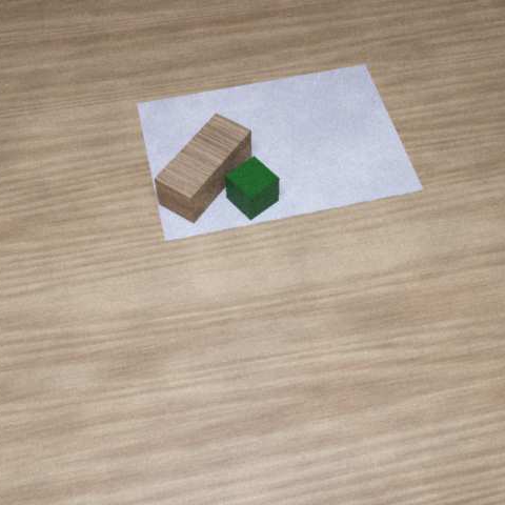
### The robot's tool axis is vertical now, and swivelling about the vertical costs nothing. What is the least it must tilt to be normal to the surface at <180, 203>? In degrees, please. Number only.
90

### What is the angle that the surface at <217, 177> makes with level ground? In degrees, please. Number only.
89

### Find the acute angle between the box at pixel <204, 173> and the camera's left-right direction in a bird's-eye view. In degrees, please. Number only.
56

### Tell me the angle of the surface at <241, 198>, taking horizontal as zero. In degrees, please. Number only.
89

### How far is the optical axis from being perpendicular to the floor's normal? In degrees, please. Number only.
57

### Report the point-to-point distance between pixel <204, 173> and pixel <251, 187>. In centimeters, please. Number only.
5.1

